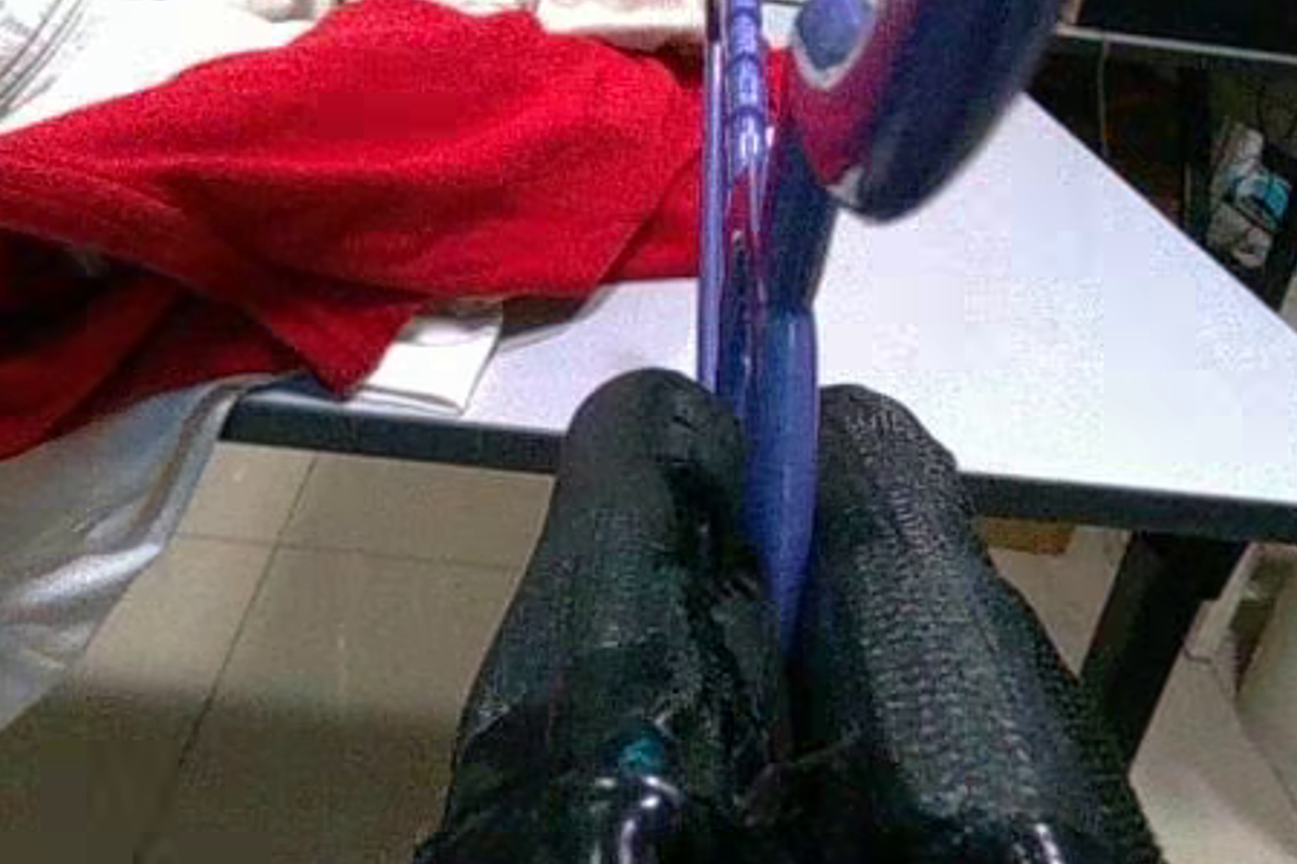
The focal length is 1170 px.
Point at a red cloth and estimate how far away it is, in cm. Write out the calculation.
Location: (272, 206)
Opposite edges: (143, 94), (236, 373)
Span in pixels = sqrt((236 - 143)**2 + (373 - 94)**2) = 294 px
Physical span ~ 8.3 cm
Distance = focal length * physical span / span in pixels = 1170 * 8.3 / 294 = 33.0 cm
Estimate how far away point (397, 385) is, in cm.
35.5
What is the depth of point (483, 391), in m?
0.37
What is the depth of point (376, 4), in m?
0.42
